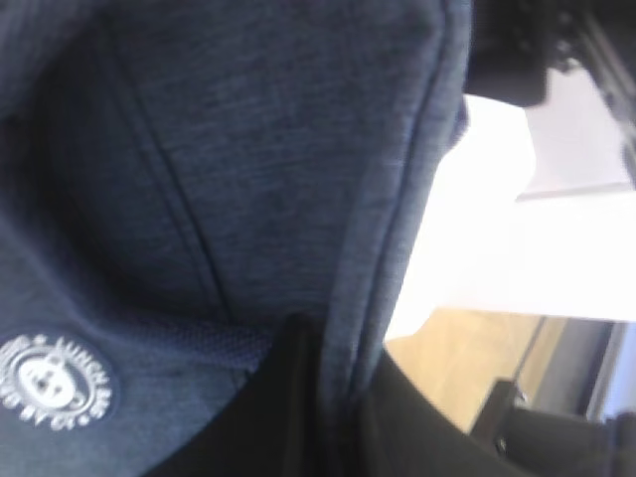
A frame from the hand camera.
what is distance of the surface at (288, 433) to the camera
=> 2.8 in.
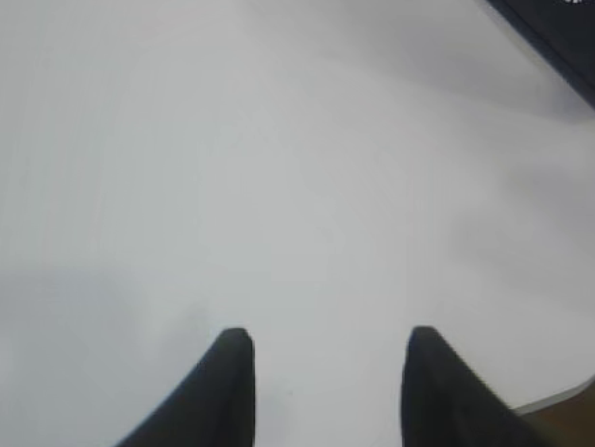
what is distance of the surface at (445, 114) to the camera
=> 17.9 in.
